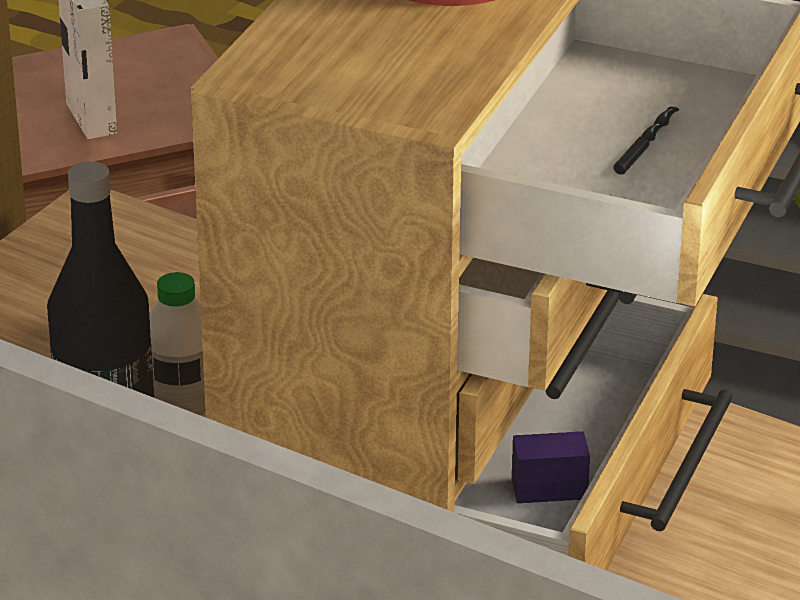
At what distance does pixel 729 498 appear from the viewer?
2.133 metres

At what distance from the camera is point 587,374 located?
2087 mm

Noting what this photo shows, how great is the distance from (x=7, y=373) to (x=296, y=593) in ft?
0.648

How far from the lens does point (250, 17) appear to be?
4.589 metres

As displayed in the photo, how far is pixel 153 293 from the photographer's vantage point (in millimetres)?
2370

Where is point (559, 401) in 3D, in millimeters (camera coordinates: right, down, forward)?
(122, 77, 2058)

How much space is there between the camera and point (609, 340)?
209.5 cm

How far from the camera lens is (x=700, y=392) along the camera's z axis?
2064mm

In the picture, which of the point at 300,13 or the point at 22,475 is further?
the point at 300,13

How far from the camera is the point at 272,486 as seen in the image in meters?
1.378

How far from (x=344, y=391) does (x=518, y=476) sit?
19.7 cm

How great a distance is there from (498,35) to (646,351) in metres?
0.392

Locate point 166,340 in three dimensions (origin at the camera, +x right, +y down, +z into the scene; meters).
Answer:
(-0.186, 0.032, 2.150)

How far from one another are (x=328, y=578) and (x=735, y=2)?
675mm

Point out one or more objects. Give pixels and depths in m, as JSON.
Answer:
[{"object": "bottle", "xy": [177, 344], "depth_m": 2.150}]

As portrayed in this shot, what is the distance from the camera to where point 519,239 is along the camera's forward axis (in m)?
1.707

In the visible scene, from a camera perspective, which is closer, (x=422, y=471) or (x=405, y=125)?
(x=405, y=125)

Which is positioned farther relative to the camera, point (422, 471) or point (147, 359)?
point (147, 359)
